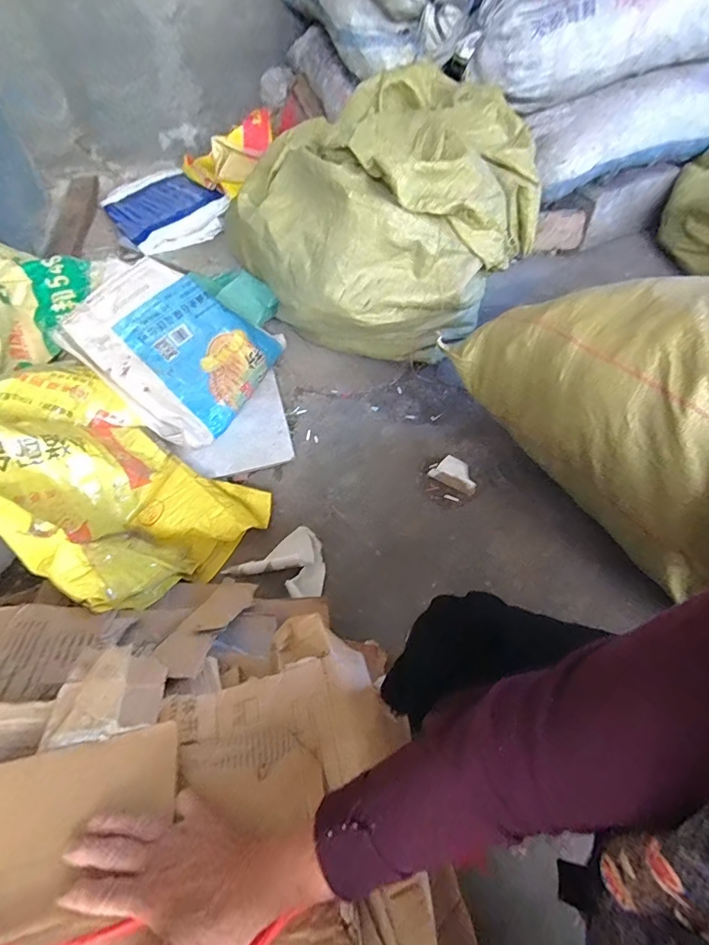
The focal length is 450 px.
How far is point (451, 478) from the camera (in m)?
1.029
